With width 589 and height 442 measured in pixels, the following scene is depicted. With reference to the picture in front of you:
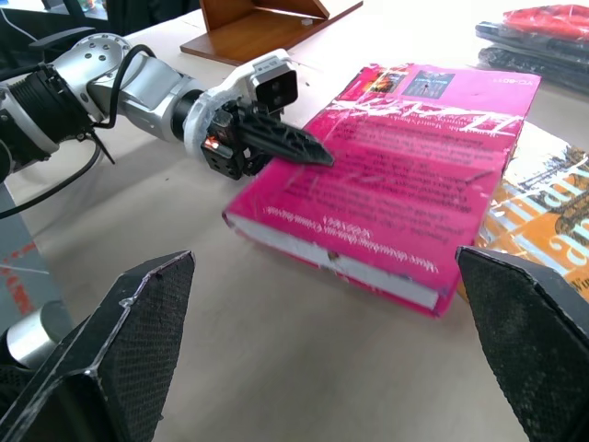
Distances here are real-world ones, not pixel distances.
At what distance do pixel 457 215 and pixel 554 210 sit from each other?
79mm

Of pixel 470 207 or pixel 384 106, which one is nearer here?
pixel 470 207

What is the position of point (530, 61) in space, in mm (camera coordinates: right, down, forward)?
(248, -166, 369)

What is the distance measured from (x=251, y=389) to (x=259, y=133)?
161 mm

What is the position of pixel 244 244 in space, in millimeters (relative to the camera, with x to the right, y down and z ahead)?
(-32, 16, 256)

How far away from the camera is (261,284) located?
232mm

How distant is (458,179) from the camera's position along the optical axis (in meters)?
0.207

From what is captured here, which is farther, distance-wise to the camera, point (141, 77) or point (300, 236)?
point (141, 77)

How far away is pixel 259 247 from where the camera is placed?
0.253m

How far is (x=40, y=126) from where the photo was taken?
28.1 centimetres

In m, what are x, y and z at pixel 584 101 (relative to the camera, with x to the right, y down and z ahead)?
(0.268, -0.109, 0.325)

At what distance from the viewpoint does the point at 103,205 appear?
0.311 metres

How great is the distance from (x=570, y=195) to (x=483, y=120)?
7.1 centimetres

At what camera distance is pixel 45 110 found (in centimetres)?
27.7

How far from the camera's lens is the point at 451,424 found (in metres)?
0.166

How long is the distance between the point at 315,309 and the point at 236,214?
0.077m

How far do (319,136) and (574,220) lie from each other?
0.167m

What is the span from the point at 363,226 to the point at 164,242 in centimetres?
15.4

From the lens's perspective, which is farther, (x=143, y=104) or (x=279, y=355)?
(x=143, y=104)

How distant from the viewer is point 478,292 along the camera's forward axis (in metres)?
0.091

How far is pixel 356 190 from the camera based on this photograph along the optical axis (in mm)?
221
